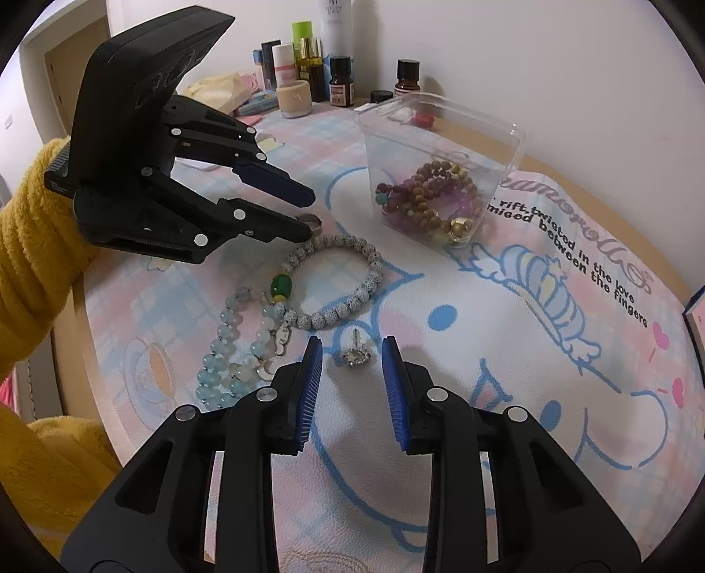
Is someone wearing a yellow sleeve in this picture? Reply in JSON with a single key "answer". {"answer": "yes"}
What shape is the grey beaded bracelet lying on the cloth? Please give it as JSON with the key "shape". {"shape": "round loop"}
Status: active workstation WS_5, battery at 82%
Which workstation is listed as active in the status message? WS_5
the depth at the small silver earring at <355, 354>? 13.3cm
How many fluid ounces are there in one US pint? There are 16 US fluid ounces in one US pint.
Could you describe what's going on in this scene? Black gripper jaws reach over a table covered with a pastel cloth printed with blue cartoon outlines, with a small sparkly silver piece between the nearer jaws. Beaded bracelets lie on the cloth and more beads sit in a clear plastic container, with small bottles and other items at the back. Someone in a fuzzy yellow sleeve is at the left, next to a second black gripper.
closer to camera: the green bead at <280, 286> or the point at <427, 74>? the green bead at <280, 286>
